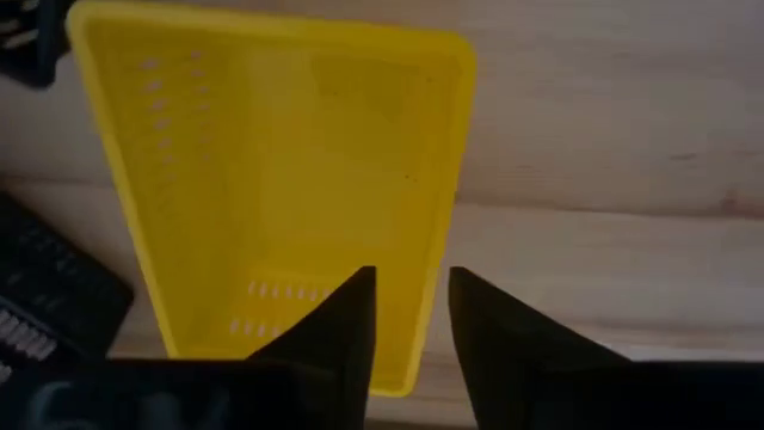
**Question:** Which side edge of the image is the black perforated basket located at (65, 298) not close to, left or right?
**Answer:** right

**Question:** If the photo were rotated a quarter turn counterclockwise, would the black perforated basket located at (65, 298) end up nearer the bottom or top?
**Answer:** bottom

